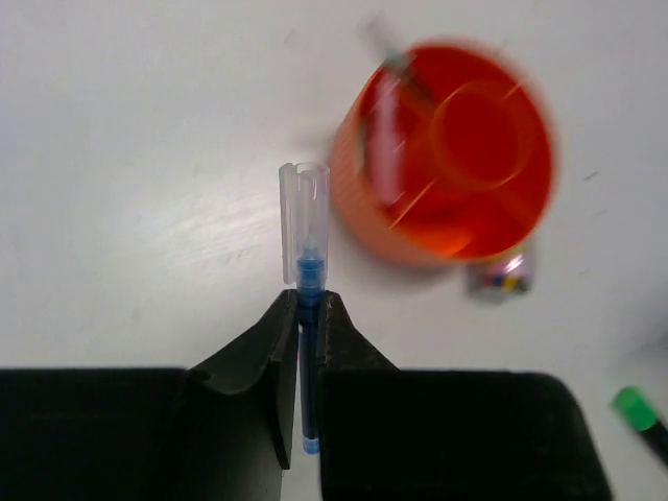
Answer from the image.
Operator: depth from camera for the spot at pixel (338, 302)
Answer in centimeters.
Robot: about 13.2 cm
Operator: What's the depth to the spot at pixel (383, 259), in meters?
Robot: about 0.335 m
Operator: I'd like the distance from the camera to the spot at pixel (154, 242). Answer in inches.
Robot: about 11.8 in
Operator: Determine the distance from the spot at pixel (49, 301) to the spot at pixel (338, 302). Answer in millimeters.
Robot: about 249 mm
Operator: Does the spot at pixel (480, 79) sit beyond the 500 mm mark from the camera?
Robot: no
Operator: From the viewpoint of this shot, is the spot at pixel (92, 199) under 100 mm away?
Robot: no
